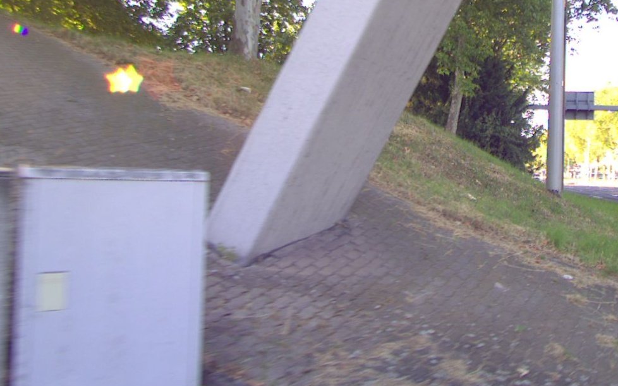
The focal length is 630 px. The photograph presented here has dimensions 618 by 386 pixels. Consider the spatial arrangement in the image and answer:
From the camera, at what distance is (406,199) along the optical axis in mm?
7187

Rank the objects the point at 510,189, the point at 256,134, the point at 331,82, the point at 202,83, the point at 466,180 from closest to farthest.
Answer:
the point at 331,82
the point at 256,134
the point at 202,83
the point at 466,180
the point at 510,189

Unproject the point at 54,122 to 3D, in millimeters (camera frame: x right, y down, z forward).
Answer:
(-2550, -707, 6910)

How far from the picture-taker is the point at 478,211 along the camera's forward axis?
731cm

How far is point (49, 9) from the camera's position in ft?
89.0

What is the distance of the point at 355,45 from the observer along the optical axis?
4668mm

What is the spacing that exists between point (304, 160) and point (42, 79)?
446 cm

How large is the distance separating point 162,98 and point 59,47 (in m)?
2.11

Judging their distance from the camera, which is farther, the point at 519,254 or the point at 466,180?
the point at 466,180

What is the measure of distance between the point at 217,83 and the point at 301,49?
4.86 meters

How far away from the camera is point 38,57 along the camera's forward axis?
881 centimetres

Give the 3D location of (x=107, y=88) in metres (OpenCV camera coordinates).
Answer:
(-2.46, -1.26, 8.27)

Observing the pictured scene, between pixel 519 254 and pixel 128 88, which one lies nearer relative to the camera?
pixel 519 254

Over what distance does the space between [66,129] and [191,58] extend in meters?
4.18

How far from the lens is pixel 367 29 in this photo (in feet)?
15.2

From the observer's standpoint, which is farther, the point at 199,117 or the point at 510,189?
the point at 510,189

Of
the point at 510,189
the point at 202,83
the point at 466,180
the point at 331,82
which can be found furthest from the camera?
the point at 510,189

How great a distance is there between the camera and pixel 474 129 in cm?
2691

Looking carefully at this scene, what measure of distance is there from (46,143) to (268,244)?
102 inches

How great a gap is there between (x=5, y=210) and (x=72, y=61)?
657 centimetres

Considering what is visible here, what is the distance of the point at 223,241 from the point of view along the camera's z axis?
207 inches

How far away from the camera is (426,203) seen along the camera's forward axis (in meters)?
7.25

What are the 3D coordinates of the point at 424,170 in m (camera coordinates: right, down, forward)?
(1.76, -0.33, 9.37)
